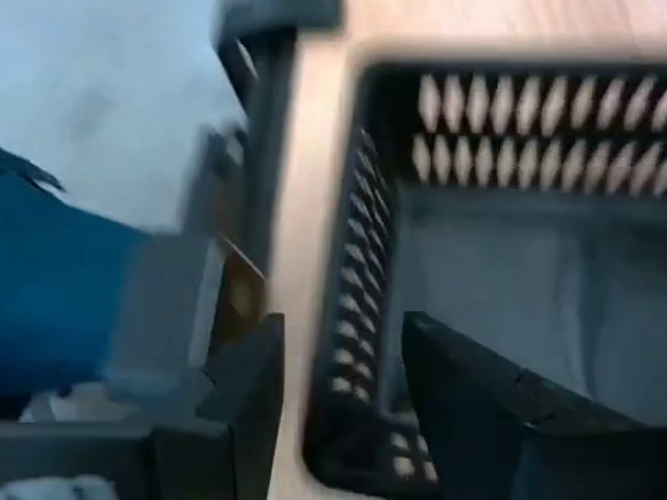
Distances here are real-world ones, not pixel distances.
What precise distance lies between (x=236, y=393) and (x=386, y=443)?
0.228 ft

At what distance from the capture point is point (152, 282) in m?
0.12

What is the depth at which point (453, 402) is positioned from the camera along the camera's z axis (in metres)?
0.08

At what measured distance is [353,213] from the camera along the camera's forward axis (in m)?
0.13

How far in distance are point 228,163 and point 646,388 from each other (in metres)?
0.15

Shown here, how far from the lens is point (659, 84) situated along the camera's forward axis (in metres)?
0.12

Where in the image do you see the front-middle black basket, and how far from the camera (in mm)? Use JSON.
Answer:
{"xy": [548, 264], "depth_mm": 160}

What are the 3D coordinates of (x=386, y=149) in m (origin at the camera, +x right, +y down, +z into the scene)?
(0.018, -0.034, 0.153)

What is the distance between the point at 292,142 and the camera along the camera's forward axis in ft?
0.64

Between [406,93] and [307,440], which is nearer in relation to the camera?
[307,440]

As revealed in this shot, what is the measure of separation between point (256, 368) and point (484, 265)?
0.11 m

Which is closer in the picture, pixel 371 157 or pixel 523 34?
pixel 371 157

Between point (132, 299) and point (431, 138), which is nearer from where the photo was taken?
point (132, 299)

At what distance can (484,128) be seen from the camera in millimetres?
148

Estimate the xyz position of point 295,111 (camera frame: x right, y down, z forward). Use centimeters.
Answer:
(-1.8, -6.2, 20.2)

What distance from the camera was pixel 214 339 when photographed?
0.381 feet

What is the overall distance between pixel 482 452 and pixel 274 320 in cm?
4.8

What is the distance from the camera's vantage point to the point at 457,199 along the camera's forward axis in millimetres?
172
